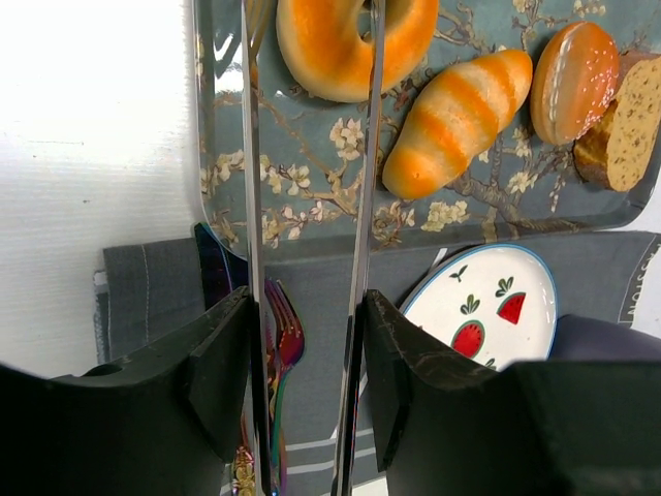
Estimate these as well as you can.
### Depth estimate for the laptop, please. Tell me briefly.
I don't see any laptop in this image.

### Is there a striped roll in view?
Yes.

